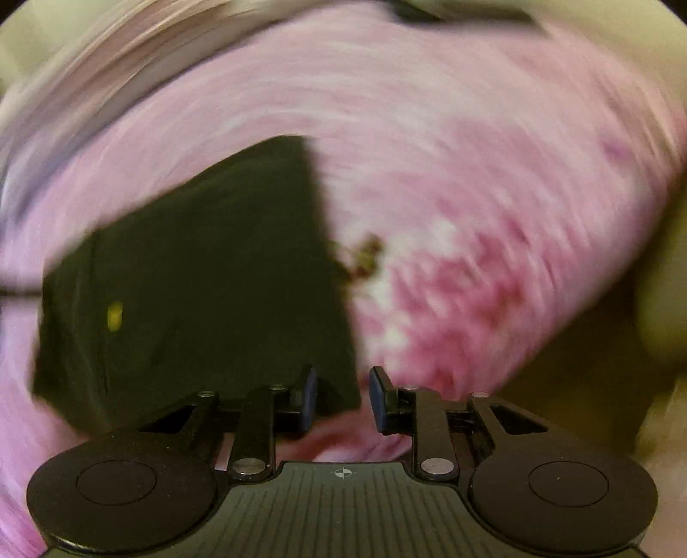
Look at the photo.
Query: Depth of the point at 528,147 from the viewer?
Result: ~272 millimeters.
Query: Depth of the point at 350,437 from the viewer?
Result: ~188 millimeters.
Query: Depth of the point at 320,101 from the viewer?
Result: ~364 millimeters.
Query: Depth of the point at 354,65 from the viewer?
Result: ~399 millimeters.
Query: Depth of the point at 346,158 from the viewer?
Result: ~306 millimeters.
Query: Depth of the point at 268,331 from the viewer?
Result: ~212 millimeters.
